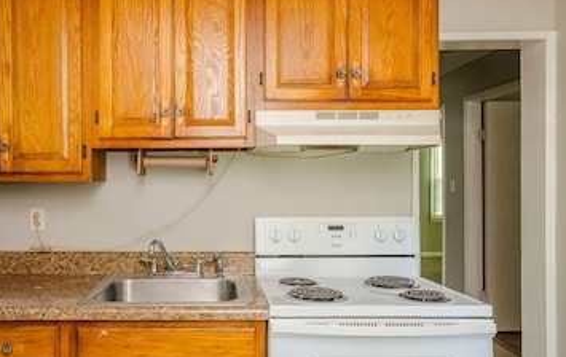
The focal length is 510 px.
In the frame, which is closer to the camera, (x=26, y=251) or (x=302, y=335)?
(x=302, y=335)

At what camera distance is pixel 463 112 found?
4.92 metres

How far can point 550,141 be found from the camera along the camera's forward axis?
253 centimetres

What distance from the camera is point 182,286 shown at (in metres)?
2.13

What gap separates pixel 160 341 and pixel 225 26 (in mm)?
1197

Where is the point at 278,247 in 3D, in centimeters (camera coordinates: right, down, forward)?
(-3, 31, 227)

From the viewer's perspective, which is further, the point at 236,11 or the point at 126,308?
the point at 236,11

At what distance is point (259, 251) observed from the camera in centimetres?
226

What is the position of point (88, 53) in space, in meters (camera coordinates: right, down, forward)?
(-0.75, -0.48, 1.96)

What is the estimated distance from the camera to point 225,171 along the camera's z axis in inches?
91.5

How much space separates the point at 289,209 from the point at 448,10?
1.17m

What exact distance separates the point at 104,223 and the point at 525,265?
203 centimetres

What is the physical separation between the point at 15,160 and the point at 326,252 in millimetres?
1346

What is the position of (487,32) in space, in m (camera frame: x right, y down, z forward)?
(0.91, -0.65, 2.56)

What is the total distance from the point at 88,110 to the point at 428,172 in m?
5.51

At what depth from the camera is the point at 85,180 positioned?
193cm

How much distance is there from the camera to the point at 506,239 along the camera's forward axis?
4.77 m

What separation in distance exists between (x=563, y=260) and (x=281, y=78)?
151cm

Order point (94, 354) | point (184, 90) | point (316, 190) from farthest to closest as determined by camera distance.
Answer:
point (316, 190) → point (184, 90) → point (94, 354)

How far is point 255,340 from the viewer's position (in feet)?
5.31

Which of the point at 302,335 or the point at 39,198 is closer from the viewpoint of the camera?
the point at 302,335

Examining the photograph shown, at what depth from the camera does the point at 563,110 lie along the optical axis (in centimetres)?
249

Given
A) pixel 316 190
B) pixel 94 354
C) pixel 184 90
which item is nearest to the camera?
pixel 94 354
